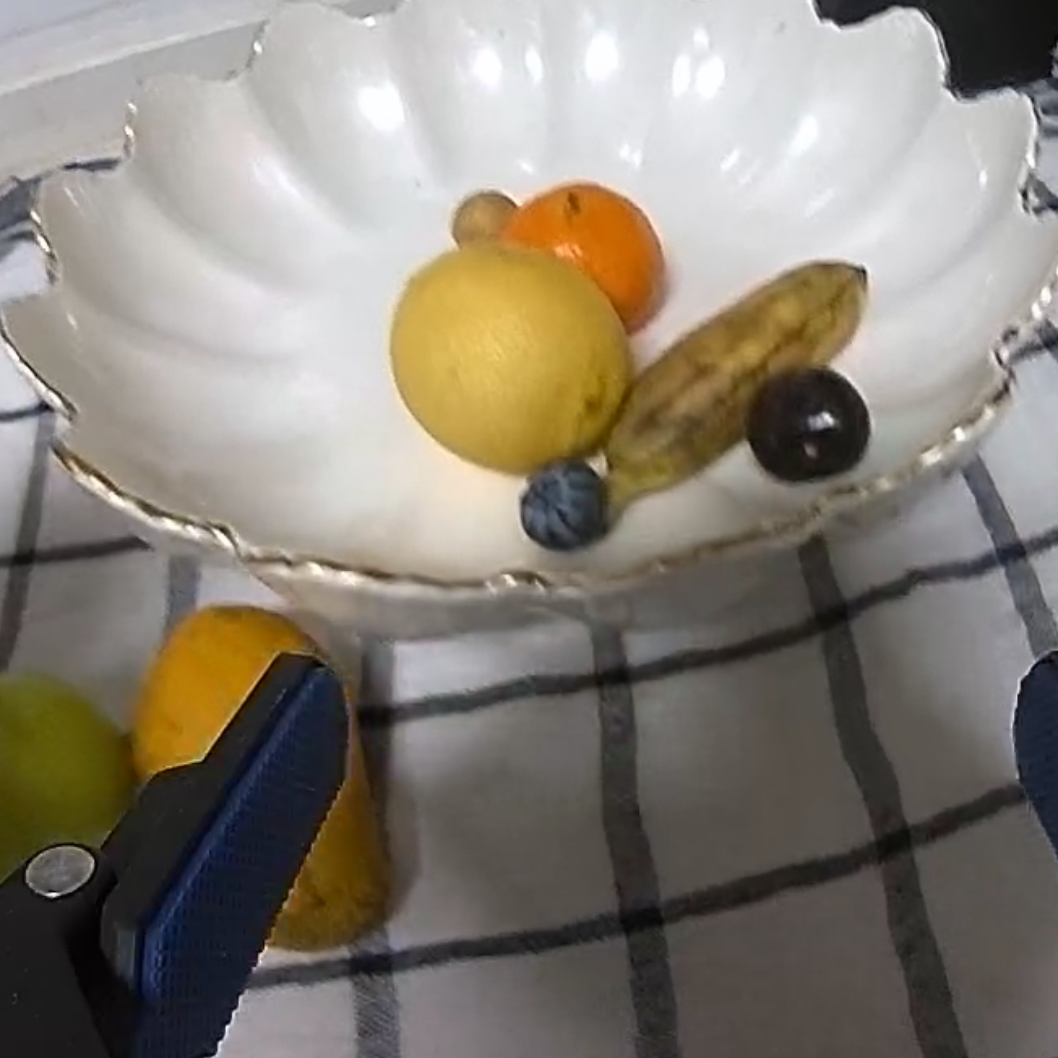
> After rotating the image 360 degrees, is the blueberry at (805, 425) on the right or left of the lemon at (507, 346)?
right
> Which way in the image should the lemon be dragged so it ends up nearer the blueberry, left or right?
right
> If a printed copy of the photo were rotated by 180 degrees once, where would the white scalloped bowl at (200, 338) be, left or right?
right
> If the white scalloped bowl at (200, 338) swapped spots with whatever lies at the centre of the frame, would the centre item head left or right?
left
